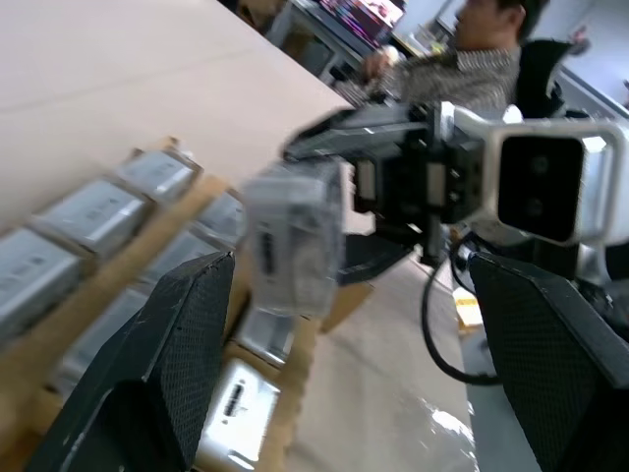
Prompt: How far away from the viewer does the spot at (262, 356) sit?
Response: It's 168 mm away.

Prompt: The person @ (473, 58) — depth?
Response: It's about 952 mm away.

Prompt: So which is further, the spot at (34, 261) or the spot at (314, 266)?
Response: The more distant is the spot at (34, 261).

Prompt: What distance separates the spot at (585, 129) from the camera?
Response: Around 134 mm.

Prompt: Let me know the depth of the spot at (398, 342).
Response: Roughly 310 mm from the viewpoint.

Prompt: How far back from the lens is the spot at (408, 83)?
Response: 1054 mm, roughly.

